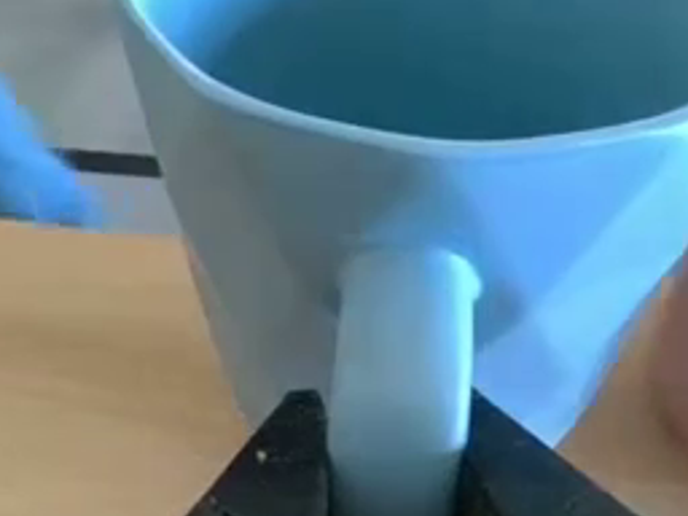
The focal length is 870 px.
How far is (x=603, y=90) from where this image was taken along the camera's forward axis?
0.513 ft

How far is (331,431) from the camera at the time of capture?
89 mm

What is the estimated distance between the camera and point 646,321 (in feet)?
0.738

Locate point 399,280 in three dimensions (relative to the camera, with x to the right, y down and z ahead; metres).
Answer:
(0.006, 0.003, 0.098)

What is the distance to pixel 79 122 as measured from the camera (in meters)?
1.854

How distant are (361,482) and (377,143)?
0.117ft

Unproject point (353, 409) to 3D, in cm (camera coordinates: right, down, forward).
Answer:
(0.1, 1.5, 8.8)

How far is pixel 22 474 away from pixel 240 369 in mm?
73

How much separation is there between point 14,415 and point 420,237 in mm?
126

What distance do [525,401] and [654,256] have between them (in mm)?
26

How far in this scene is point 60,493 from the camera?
0.176 metres

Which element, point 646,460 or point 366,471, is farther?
point 646,460

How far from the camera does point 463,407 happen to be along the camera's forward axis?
0.090m

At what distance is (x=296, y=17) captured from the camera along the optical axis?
159mm

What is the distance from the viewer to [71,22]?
7.055ft

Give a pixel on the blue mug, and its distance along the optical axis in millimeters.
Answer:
(450,181), 97 millimeters

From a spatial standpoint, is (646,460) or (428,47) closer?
(428,47)

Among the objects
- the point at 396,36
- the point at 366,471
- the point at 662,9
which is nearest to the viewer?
the point at 366,471
